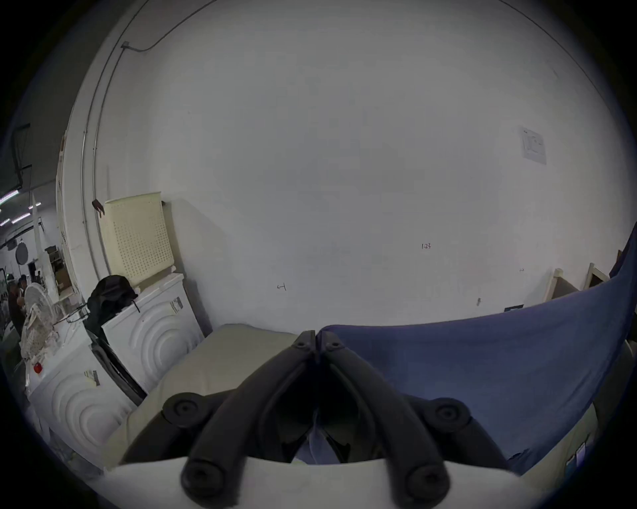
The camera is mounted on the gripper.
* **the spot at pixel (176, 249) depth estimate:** 38.2 inches
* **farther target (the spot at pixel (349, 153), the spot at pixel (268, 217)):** The spot at pixel (268, 217)
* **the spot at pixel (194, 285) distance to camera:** 40.4 inches
